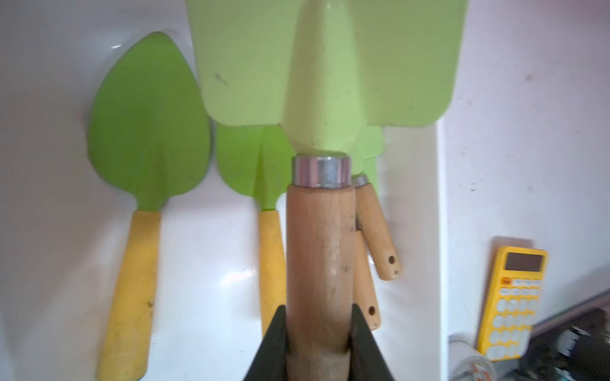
**Not the pixel distance, the real one: how far is the pale green shovel @ (326,78) from the point at (128,245)? (in cm) Reply in plain English.**
Looks like 16.1 cm.

**the depth at the point at (399,300)? (in cm) Reply in plain English.**
Approximately 20.4 cm.

**Depth of the pale green shovel @ (326,78) from the viewer? (in cm) Reply in plain English.**
Approximately 6.4 cm.

**i need the depth for the point at (128,245)
(in cm) Reply in plain English.**
Maybe 15.1 cm.

**How much distance separates the camera from the point at (113,28)? (in cm) Reply in plain English.**
15.7 cm, roughly.

**Estimate the real-world distance between the point at (93,242) and the point at (325,327). (in cm) Reply in plain English.**
Around 17.6 cm, point to point.

**I want to know how far the point at (93,242) is from the camera. (in cm) Reply in plain English.**
About 16.1 cm from the camera.

**Can you tell how far the point at (325,327) is from the camera? (in cm) Reply in plain English.**
Roughly 7.2 cm.

